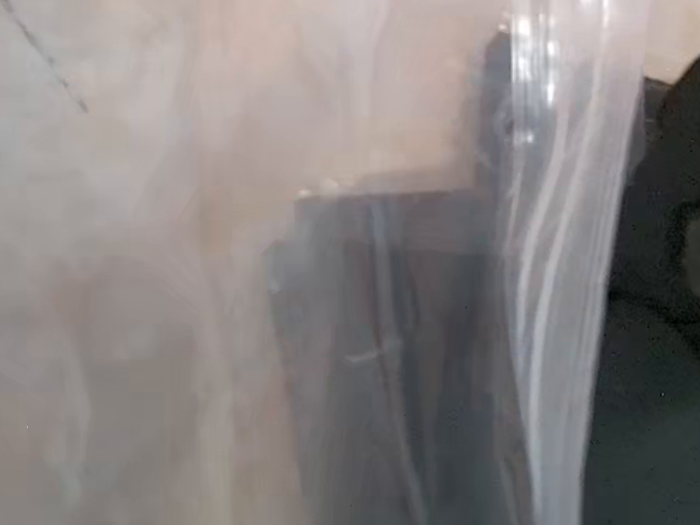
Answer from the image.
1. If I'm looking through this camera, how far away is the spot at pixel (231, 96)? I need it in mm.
195 mm.
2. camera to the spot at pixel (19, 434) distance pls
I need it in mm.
168 mm.
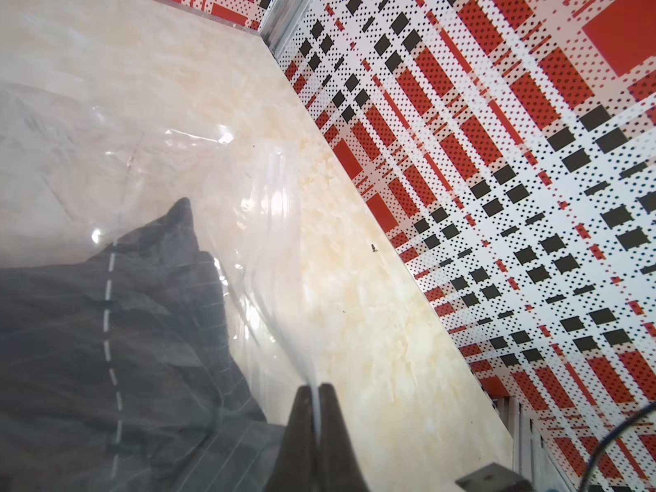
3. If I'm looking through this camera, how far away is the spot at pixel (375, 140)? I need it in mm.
477 mm.
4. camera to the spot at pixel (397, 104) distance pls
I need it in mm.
442 mm.
